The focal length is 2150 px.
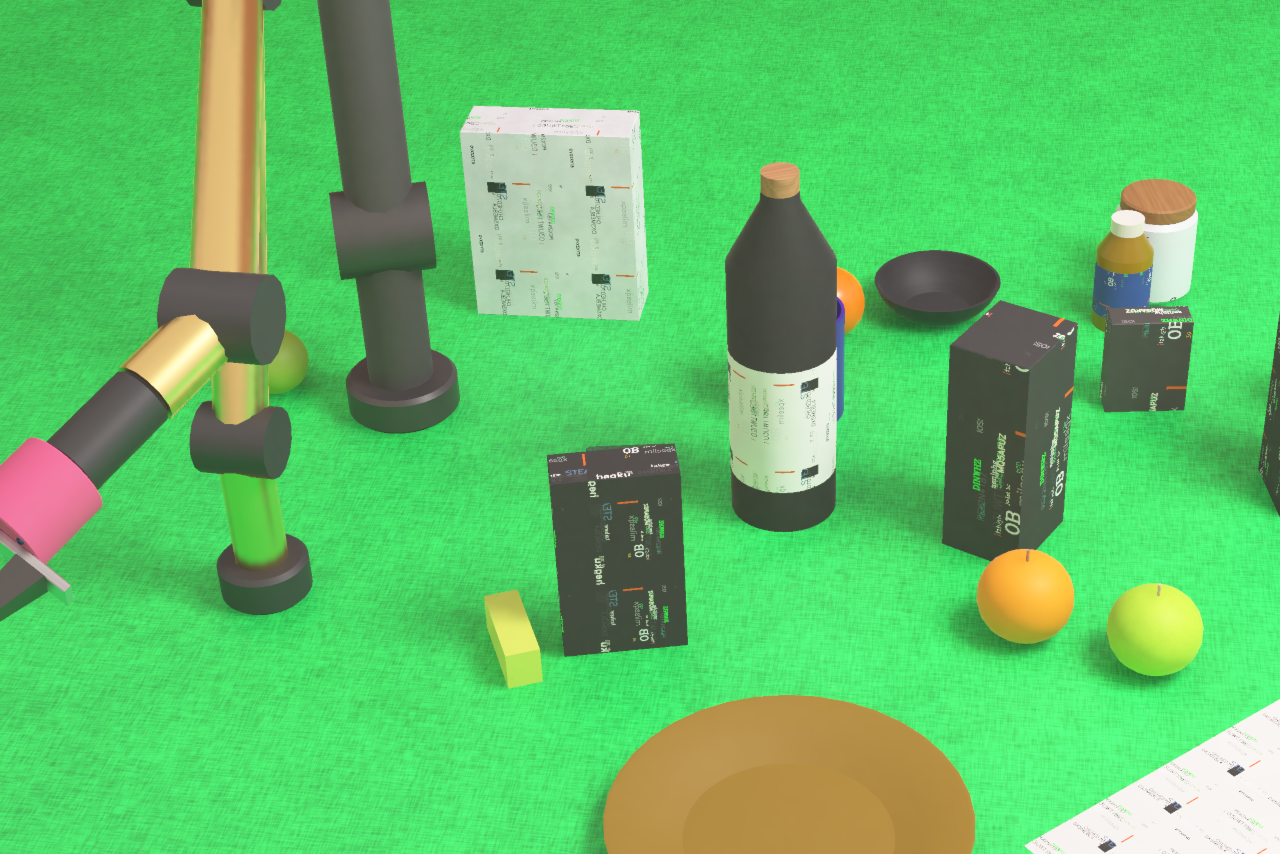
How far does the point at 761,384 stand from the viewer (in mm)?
1710

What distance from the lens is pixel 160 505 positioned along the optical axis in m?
1.859

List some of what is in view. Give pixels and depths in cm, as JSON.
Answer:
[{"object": "block", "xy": [513, 639], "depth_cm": 163.4}, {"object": "box", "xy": [1008, 430], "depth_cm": 166.2}]

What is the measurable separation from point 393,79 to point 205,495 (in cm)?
39.5

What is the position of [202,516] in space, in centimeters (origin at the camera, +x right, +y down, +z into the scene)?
(-37.4, 7.7, 184.3)

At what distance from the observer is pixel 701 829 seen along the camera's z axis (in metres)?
1.494

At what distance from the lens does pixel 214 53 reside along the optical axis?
1.478 m

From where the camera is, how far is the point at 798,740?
155.7cm

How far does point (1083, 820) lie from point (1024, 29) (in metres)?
1.370

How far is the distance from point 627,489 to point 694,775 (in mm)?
213

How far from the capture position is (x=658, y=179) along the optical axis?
7.648 ft

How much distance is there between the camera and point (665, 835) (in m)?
1.485

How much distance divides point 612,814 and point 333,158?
1133 mm

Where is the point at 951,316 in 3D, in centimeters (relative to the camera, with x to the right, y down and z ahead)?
(29.1, -10.3, 200.8)

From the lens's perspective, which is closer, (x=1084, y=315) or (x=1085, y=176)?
(x=1084, y=315)

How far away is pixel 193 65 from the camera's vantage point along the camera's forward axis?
8.680 feet

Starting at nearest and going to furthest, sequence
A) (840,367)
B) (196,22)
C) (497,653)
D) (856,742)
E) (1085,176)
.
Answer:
(856,742) → (497,653) → (840,367) → (1085,176) → (196,22)

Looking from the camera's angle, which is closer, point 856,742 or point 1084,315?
point 856,742
